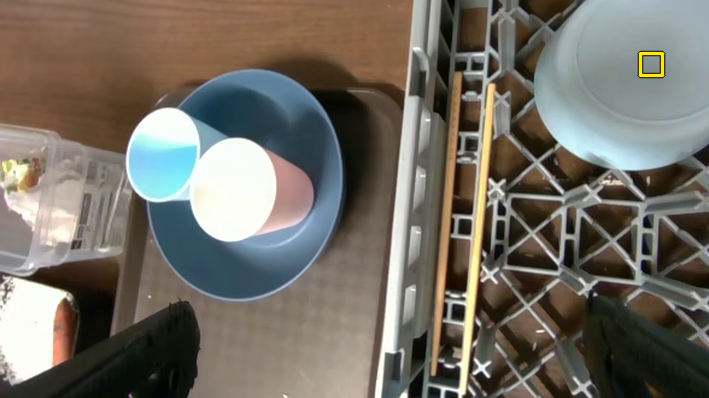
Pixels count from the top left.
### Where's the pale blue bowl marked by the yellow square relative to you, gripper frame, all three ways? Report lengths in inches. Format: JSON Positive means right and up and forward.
{"right_in": 5.7, "up_in": 1.8, "forward_in": 5.9}

